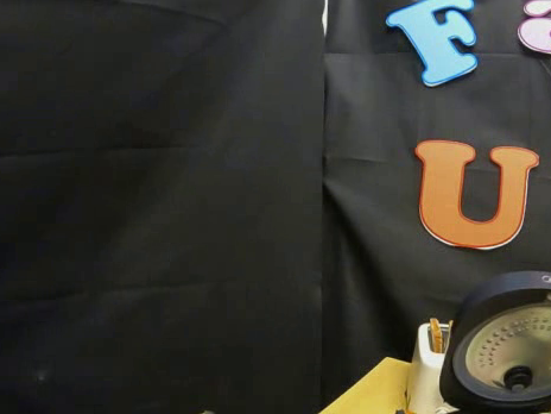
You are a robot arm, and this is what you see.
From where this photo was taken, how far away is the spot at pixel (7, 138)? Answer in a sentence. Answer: The camera sees the spot at pixel (7, 138) at a depth of 0.534 meters.
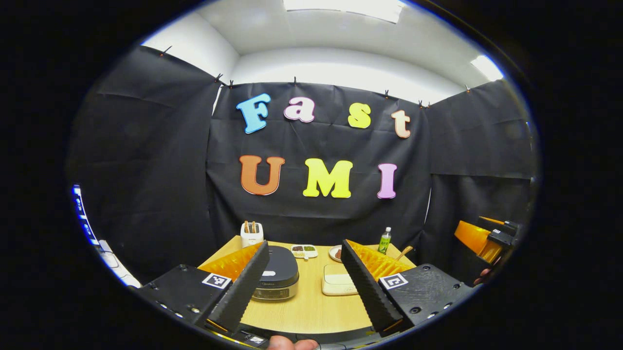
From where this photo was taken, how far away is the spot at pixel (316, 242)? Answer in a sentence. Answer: The camera sees the spot at pixel (316, 242) at a depth of 1.019 meters.
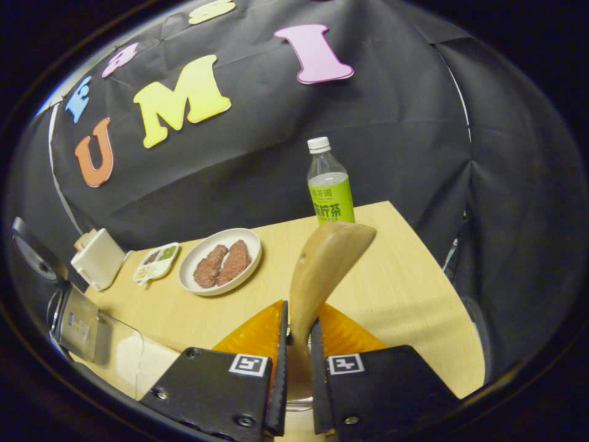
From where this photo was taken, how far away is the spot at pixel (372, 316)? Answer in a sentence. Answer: The camera sees the spot at pixel (372, 316) at a depth of 0.210 meters.
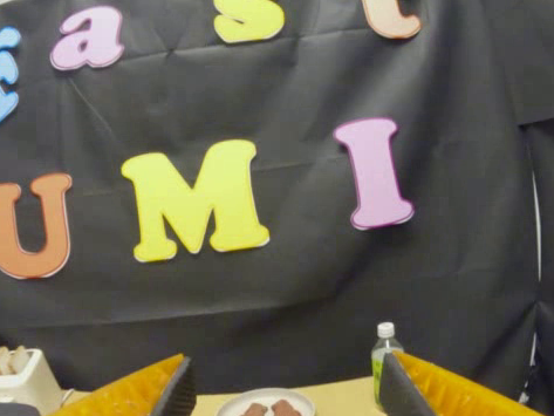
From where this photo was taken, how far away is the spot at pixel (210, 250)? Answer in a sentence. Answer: The camera sees the spot at pixel (210, 250) at a depth of 0.954 meters.
